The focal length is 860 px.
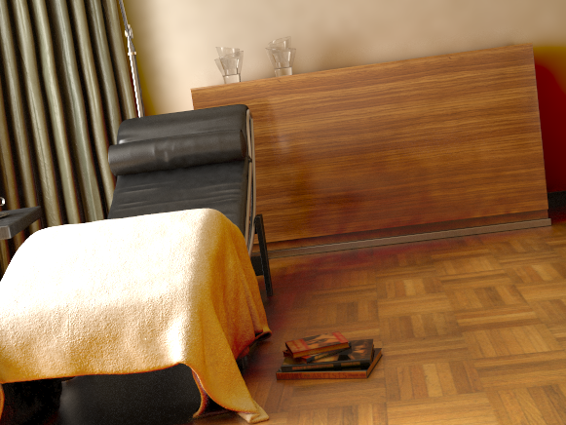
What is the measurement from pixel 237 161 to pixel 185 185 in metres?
0.24

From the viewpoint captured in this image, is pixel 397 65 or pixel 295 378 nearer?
pixel 295 378

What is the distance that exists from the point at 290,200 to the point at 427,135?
746mm

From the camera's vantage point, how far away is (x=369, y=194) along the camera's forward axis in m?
4.26

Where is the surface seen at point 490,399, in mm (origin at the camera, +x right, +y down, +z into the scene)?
(530, 476, 2201)

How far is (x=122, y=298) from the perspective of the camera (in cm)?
228

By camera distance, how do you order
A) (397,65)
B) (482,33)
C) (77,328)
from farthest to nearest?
1. (482,33)
2. (397,65)
3. (77,328)

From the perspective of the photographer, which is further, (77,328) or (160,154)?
(160,154)

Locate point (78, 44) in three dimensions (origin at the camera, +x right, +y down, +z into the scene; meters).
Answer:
(-1.03, -0.85, 4.34)

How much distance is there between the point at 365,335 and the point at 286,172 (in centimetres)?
155

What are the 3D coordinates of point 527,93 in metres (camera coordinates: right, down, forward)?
(1.18, -0.58, 4.11)

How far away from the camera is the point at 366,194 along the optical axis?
4.26m

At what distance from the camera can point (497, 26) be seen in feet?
14.8

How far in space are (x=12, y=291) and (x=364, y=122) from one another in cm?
225

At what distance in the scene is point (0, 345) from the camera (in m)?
2.28

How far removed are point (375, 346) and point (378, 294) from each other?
0.64m

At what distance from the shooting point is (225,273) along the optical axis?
2.59 meters

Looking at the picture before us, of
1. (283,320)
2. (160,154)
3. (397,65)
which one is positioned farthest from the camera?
(397,65)

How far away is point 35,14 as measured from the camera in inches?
166

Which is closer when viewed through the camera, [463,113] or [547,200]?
[463,113]

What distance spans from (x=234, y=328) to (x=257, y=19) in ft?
7.98

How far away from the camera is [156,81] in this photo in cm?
470

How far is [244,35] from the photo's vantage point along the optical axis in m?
4.62
